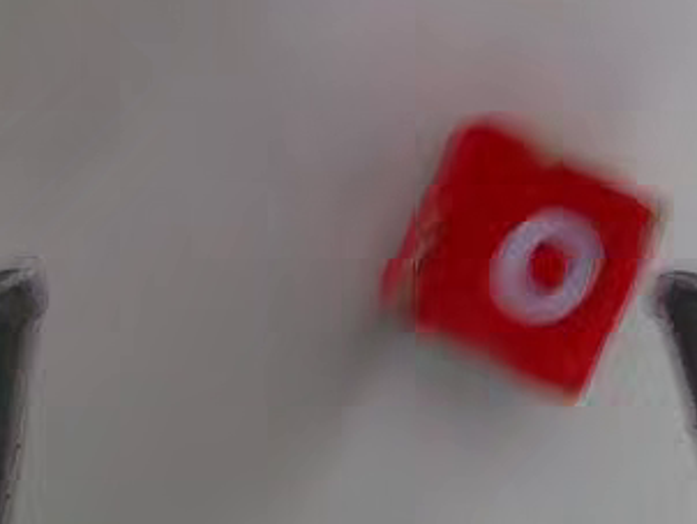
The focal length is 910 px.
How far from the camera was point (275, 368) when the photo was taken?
132 millimetres

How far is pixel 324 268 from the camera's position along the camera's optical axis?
0.132 metres

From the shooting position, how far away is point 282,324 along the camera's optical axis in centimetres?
13.2

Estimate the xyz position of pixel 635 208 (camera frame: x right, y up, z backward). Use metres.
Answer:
(0.039, 0.007, -0.130)

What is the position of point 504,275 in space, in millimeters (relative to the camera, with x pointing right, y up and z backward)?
(21, -2, -130)

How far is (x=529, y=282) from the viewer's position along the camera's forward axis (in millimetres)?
130

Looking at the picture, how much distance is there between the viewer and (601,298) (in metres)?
0.130

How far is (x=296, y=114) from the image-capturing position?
13.0cm

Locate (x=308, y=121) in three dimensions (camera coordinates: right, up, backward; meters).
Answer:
(-0.006, 0.020, -0.130)

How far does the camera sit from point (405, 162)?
0.132 metres

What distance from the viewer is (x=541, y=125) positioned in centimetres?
13.4

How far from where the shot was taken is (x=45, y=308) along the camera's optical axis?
121mm
